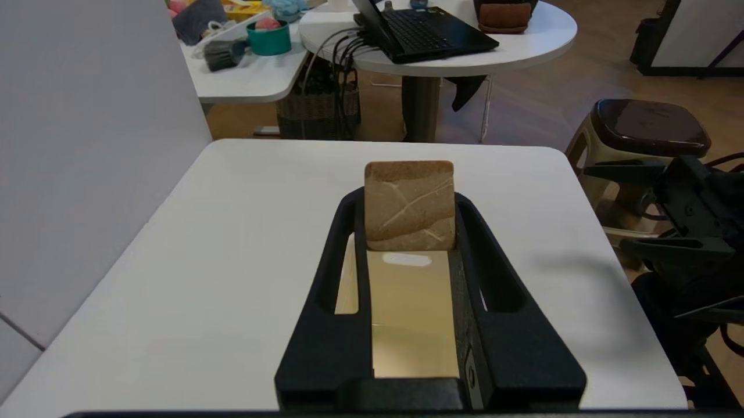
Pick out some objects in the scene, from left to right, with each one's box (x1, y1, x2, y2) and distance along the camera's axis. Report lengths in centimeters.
black paint brush: [204, 40, 249, 72]; 87.2 cm
green bowl: [246, 20, 291, 56]; 94.9 cm
wicker basket: [277, 82, 361, 140]; 130.9 cm
white round table: [299, 0, 577, 142]; 93.4 cm
black laptop: [353, 0, 499, 64]; 87.4 cm
brown plastic stool: [566, 99, 711, 212]; 107.1 cm

